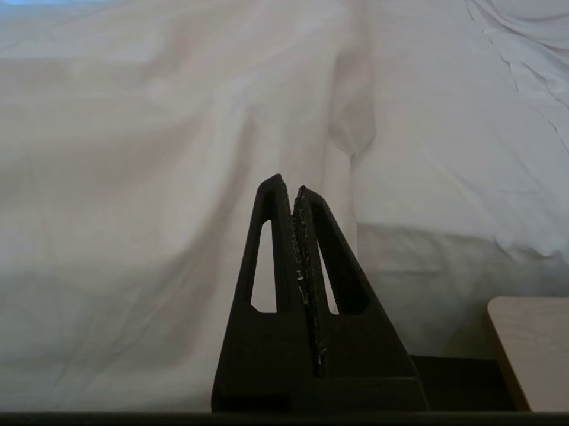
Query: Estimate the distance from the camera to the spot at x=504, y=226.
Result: 38.5 centimeters
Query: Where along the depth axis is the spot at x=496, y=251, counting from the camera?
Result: 38.7 centimeters
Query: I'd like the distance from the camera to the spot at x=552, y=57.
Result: 56.0 centimeters
